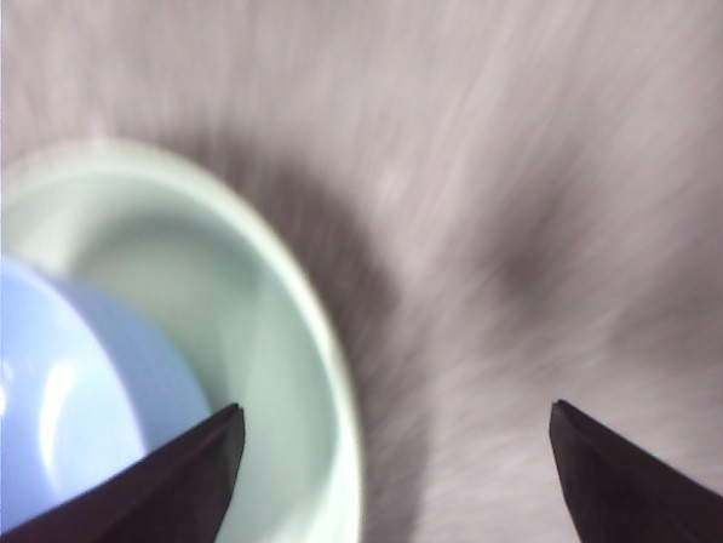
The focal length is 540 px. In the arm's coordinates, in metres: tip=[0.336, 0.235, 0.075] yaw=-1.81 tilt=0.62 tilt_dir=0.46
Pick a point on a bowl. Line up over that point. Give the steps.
Bowl: pixel (85, 400)
Going straight down, the gripper lands at: (458, 402)
Gap right in the picture ≈ -0.135 m
Gap up in the picture ≈ -0.005 m
Picture right, in the arm's axes = (cos(yaw), sin(yaw)) = (cos(-1.81), sin(-1.81)) = (-0.237, -0.972)
Picture up, in the arm's axes = (-sin(yaw), cos(yaw)) = (0.972, -0.237)
Move = gap right × picture right + gap up × picture up = -0.135 × (-0.237, -0.972) + (-0.005) × (0.972, -0.237) = (0.027, 0.132) m
Goal = tip + move = (0.336, 0.235) + (0.027, 0.132) = (0.363, 0.367) m
Length of the move = √(0.027² + 0.132²) = 0.135 m
Lined up to begin with (within 0.02 m)? 0.135 ≥ 0.02, so no
